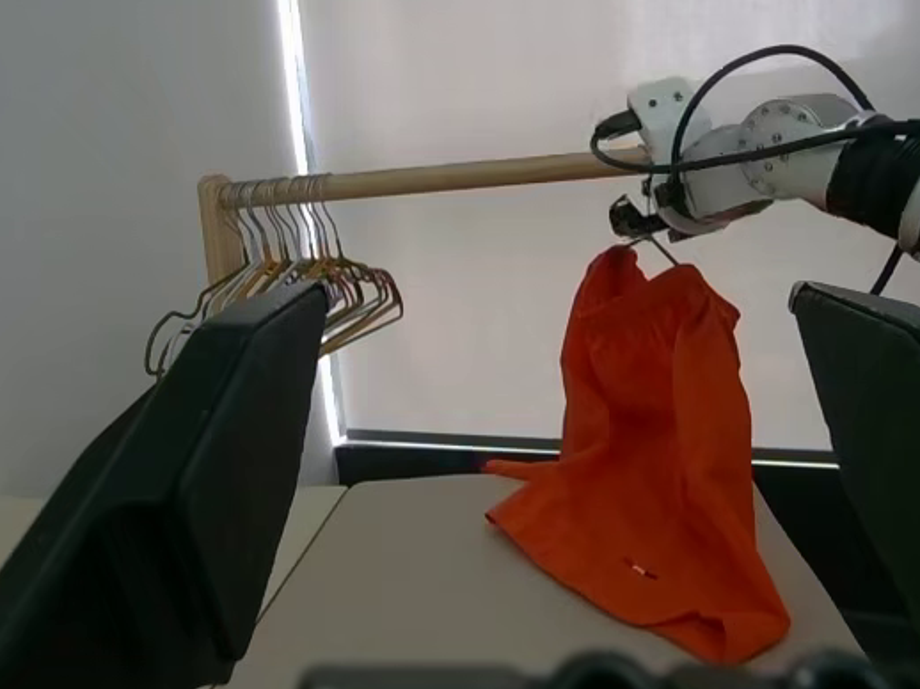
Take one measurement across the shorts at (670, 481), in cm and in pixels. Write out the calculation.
Physical span ≈ 21.6 cm
Opposite edges: (604, 612), (738, 349)
Span in the image = √((738 − 604)² + (612 − 349)²) = 295 px
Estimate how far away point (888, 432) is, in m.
0.081
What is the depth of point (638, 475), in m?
0.594
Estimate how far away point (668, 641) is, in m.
0.447
